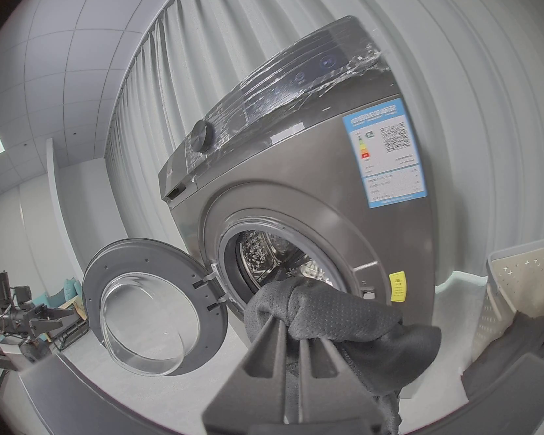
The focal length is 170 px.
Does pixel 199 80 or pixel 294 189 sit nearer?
pixel 294 189

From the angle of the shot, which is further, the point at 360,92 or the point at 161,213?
the point at 161,213

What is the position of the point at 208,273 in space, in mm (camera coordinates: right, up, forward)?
(-183, -158, 461)

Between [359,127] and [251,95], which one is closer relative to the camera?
[359,127]

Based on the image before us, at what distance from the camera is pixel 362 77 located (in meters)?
0.14

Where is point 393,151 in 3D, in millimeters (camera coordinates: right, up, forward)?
(129, 73, 150)

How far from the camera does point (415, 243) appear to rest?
0.16 metres

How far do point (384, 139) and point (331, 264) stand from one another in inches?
7.38

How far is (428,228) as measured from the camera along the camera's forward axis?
5.91 inches

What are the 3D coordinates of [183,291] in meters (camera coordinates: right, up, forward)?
(-0.246, -0.198, 0.418)

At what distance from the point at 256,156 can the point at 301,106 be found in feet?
0.32

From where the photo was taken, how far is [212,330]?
436 millimetres

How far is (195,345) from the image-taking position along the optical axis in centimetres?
42.2

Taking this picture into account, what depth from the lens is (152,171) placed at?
5.090 feet

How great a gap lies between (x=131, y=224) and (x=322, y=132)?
3.72 meters

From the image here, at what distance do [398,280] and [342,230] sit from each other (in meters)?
0.11

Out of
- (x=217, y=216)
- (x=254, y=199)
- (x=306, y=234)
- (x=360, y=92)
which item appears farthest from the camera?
(x=217, y=216)

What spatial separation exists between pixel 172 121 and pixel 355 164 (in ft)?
4.76

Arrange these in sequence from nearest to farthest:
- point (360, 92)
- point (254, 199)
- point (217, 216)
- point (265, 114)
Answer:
point (360, 92) → point (265, 114) → point (254, 199) → point (217, 216)

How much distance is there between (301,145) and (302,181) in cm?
4.7

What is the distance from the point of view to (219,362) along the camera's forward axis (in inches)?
26.68

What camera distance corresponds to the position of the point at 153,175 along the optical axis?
1.56 meters

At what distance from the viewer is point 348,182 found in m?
0.19
